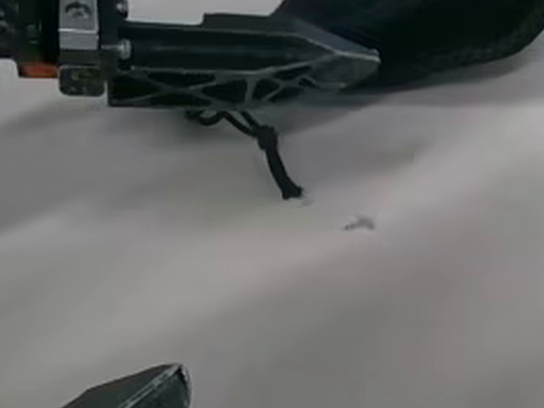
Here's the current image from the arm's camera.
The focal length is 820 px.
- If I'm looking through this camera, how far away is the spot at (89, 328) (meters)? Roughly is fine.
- about 0.19 meters
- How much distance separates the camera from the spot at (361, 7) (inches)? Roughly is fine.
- about 10 inches
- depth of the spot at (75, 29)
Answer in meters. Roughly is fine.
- about 0.21 meters
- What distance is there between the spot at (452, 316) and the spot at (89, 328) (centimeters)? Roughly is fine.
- about 8 centimeters
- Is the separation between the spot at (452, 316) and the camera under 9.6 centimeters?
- nope
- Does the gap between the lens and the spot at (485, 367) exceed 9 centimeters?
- yep
